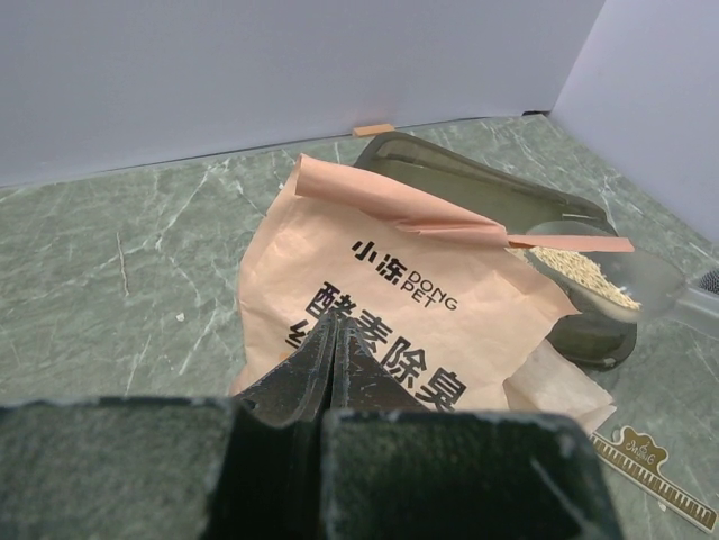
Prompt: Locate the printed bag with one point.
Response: (416, 291)

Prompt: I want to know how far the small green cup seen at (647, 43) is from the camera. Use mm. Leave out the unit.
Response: not in the image

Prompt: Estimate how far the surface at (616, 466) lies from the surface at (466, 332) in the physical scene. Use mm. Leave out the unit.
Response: 297

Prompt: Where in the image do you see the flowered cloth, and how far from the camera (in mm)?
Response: no flowered cloth in this image

